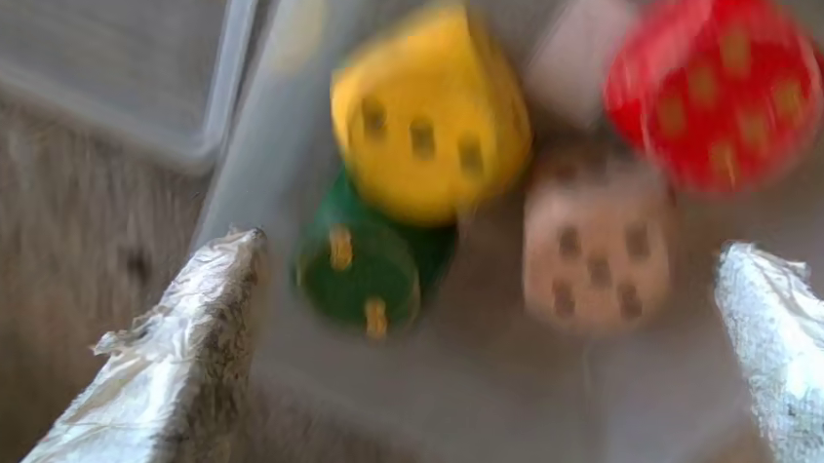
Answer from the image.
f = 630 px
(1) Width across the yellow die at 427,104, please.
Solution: about 0.054 meters
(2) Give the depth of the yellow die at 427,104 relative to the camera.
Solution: about 0.172 meters
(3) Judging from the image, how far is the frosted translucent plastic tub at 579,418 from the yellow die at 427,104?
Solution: about 0.185 meters
